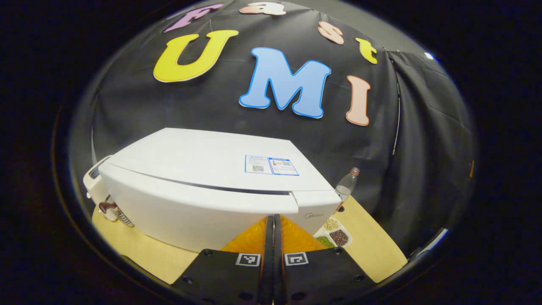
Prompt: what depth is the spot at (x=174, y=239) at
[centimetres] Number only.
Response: 17.0

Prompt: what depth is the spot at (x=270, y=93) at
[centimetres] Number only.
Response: 46.7

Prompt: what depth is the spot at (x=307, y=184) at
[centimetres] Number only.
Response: 19.6

